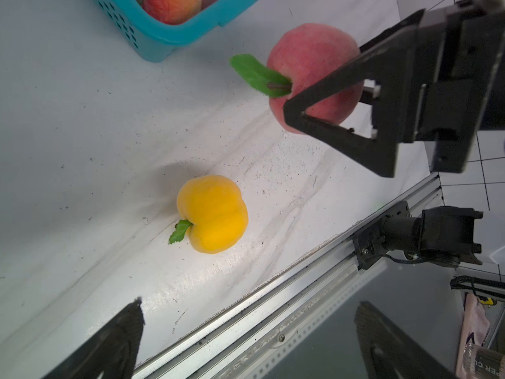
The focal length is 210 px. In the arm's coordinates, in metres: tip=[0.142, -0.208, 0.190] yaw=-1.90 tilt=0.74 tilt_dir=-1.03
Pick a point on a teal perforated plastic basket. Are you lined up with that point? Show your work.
Teal perforated plastic basket: pixel (153, 37)
Spot straight below the gripper: (165, 246)
Error right in the picture ≈ -0.031 m
Error up in the picture ≈ 0.159 m
Picture right, in the arm's axes = (cos(yaw), sin(yaw)) = (cos(-1.90), sin(-1.90)) = (-0.323, -0.946)
Picture up, in the arm's axes = (-sin(yaw), cos(yaw)) = (0.946, -0.323)
Move = error right · picture right + error up · picture up = -0.031 · (-0.323, -0.946) + 0.159 · (0.946, -0.323) = (0.160, -0.022) m
Goal = tip + move = (0.142, -0.208) + (0.160, -0.022) = (0.302, -0.230) m
Distance to move = √(0.160² + (-0.022)²) = 0.162 m
Lined up (within 0.02 m)? 0.162 ≥ 0.02, so no
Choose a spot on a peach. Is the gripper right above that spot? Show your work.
Peach: pixel (315, 48)
Spot straight below the gripper: (165, 246)
Error right in the picture ≈ 0.059 m
Error up in the picture ≈ 0.140 m
Picture right, in the arm's axes = (cos(yaw), sin(yaw)) = (cos(-1.90), sin(-1.90)) = (-0.323, -0.946)
Picture up, in the arm's axes = (-sin(yaw), cos(yaw)) = (0.946, -0.323)
Move = error right · picture right + error up · picture up = 0.059 · (-0.323, -0.946) + 0.140 · (0.946, -0.323) = (0.113, -0.101) m
Goal = tip + move = (0.142, -0.208) + (0.113, -0.101) = (0.255, -0.309) m
Distance to move = √(0.113² + (-0.101)²) = 0.152 m
Lined up (within 0.02 m)? 0.152 ≥ 0.02, so no
